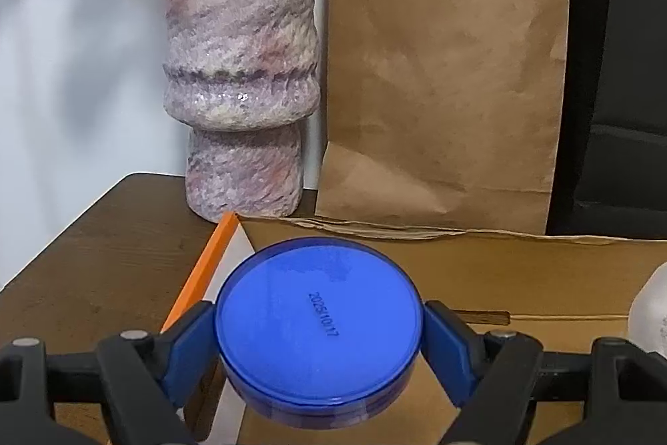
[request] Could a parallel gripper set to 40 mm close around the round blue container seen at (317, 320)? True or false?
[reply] False.
